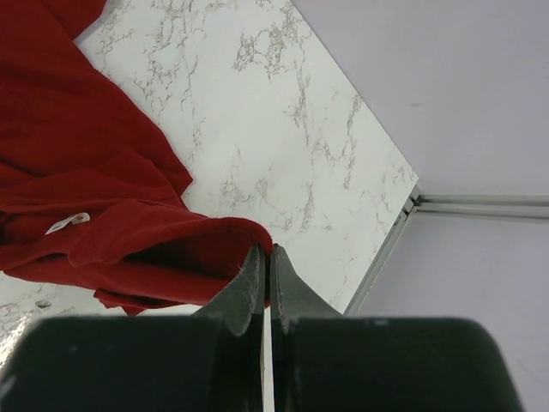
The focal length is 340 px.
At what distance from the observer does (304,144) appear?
0.479 metres

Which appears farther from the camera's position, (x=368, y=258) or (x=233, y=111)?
(x=368, y=258)

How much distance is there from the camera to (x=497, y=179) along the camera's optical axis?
1.669 ft

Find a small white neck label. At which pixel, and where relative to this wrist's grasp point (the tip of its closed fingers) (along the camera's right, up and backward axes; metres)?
(70, 220), offset (-0.187, 0.008, -0.162)

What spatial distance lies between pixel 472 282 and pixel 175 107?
481 mm

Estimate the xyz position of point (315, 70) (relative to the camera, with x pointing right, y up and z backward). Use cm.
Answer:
(6.1, 19.7, -48.4)

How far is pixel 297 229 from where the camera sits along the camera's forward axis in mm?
478

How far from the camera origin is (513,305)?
440mm

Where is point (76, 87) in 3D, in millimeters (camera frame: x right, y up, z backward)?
(-189, 115, -321)

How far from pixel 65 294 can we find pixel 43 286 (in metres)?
0.022

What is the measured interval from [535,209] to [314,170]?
32.8 centimetres

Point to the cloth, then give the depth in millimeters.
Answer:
(85, 172), 326 millimeters

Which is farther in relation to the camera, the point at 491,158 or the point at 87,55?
the point at 491,158

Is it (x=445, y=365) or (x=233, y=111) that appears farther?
(x=233, y=111)

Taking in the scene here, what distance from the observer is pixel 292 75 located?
0.464m

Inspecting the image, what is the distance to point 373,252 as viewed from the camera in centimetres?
56.1

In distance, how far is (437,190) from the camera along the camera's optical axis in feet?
2.022

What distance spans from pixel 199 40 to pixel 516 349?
1.762 feet

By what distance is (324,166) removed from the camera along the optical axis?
499mm
